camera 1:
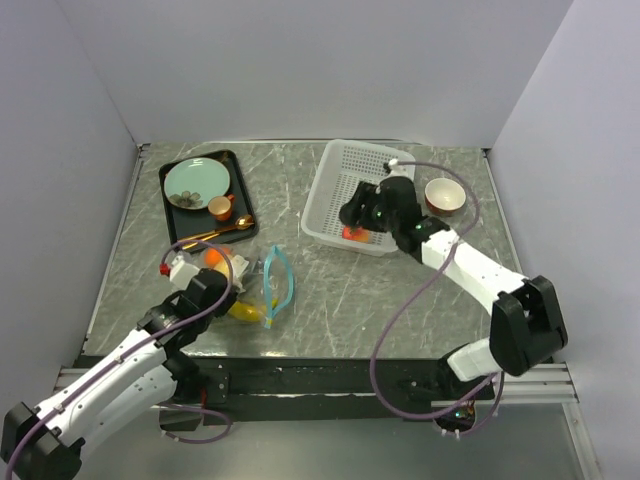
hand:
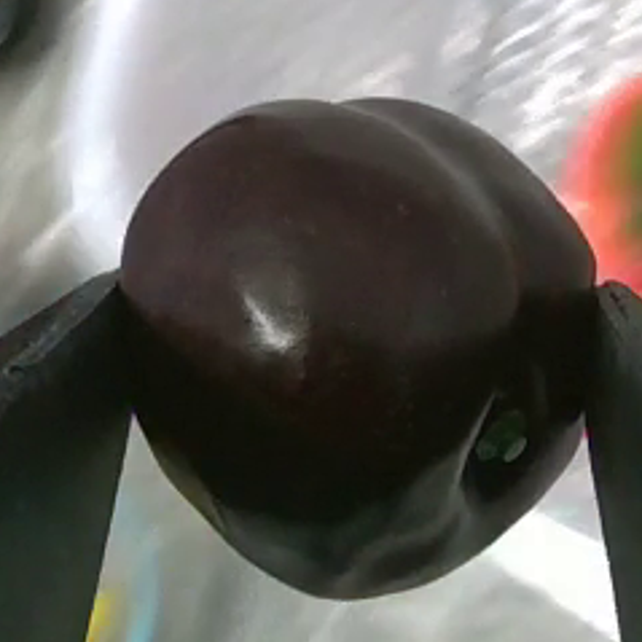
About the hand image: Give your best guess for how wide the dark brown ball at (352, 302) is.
59 mm

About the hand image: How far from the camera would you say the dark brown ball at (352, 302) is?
121 mm

